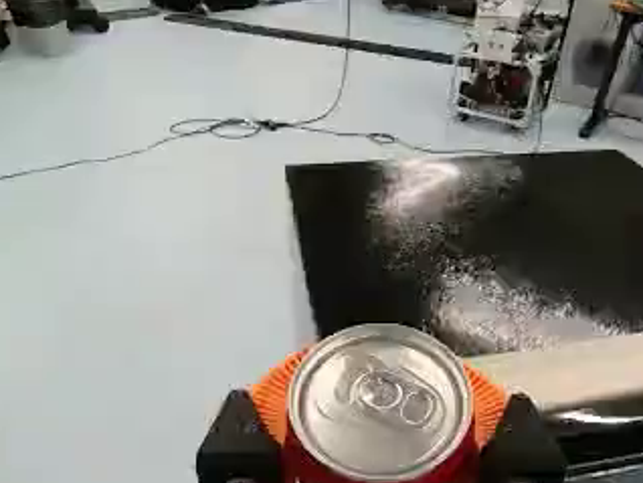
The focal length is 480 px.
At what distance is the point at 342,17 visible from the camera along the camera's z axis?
5556 mm

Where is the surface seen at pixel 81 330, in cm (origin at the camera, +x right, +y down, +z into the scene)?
(-70.9, 27.8, 153.7)

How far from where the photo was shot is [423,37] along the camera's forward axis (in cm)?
488.5

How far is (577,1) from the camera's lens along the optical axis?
10.381ft

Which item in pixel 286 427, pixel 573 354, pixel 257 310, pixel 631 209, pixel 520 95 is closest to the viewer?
pixel 286 427

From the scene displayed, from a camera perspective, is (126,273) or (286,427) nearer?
(286,427)

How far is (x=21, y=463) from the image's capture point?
115.7cm

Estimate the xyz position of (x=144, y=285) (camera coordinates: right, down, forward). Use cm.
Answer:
(-58.6, 16.3, 171.9)

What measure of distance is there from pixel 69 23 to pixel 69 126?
2.099 metres

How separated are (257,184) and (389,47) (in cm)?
282.1

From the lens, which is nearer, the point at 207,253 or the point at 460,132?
the point at 207,253

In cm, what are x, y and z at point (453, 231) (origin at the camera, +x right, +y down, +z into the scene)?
(14.0, -0.8, 50.1)

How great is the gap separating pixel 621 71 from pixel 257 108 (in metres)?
2.408

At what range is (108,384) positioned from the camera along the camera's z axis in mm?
1354

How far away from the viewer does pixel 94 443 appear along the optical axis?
1195 mm

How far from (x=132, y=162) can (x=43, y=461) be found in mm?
1641

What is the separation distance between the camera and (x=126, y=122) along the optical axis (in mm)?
2962

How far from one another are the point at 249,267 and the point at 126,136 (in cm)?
140.6

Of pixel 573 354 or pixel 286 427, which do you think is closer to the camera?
pixel 286 427

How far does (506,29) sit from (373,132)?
96.4 centimetres

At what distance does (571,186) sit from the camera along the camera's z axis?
1.890ft

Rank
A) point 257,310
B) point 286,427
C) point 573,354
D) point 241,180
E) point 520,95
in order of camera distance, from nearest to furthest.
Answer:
point 286,427 → point 573,354 → point 257,310 → point 241,180 → point 520,95

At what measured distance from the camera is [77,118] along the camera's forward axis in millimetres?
2999
